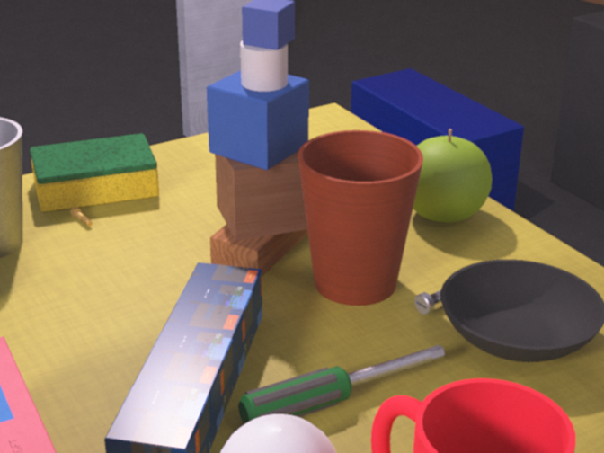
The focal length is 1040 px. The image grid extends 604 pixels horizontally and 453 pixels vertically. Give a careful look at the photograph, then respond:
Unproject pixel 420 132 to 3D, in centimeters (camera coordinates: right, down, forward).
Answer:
(26.3, -20.9, 231.2)

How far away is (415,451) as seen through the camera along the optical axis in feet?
1.541

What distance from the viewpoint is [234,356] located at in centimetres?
64.8

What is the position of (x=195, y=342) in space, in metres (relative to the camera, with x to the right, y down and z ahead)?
(-0.065, 0.071, 0.634)

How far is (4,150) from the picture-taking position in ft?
2.467

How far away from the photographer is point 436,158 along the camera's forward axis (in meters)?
0.816

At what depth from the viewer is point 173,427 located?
56.5 centimetres

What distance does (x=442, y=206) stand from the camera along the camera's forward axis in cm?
81.8

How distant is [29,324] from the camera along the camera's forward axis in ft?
2.360

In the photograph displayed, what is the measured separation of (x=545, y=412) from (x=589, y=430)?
158 millimetres

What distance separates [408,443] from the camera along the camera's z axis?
2.018ft

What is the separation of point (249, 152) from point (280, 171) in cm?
2.8

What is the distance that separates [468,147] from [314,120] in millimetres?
243

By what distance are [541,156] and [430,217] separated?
2000 millimetres

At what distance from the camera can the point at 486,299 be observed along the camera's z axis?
73.5cm

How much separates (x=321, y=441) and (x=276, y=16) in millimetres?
313

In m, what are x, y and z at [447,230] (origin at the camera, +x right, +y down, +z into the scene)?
(0.118, 0.003, 0.840)
